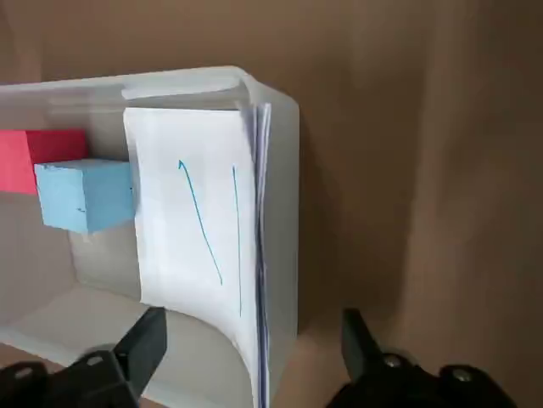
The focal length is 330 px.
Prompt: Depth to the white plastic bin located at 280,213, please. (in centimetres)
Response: Depth: 22.7 centimetres.

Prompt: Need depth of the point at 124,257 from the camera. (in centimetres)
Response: Depth: 37.5 centimetres.

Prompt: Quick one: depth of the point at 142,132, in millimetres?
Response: 318 millimetres.

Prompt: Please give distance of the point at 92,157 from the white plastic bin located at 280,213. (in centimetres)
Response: approx 24.5 centimetres

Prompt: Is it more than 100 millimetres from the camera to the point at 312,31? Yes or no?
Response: yes

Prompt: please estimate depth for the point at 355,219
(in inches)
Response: Roughly 10.3 inches.

